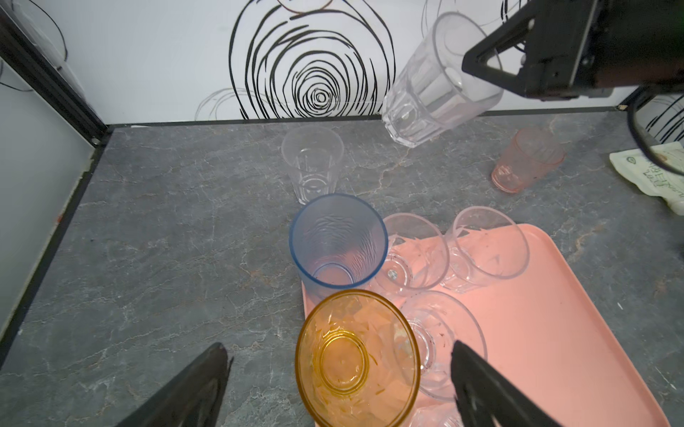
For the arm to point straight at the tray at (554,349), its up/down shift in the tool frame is 186 mm down.
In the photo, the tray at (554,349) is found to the right of the gripper.
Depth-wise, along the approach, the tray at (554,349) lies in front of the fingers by 135 mm.
